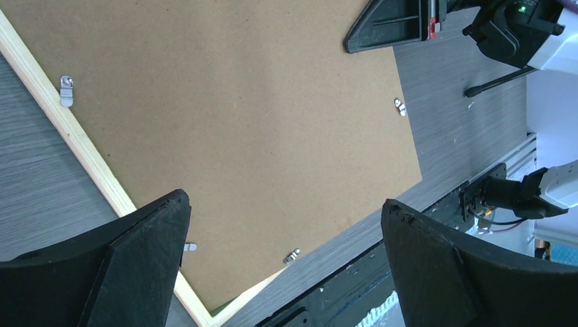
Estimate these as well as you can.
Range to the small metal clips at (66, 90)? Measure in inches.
9.4in
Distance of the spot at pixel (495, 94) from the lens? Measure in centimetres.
68.6cm
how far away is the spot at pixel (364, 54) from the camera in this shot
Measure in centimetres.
33.5cm
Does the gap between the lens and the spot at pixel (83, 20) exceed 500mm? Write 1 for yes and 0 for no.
0
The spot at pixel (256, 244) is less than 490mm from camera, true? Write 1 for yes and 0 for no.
1
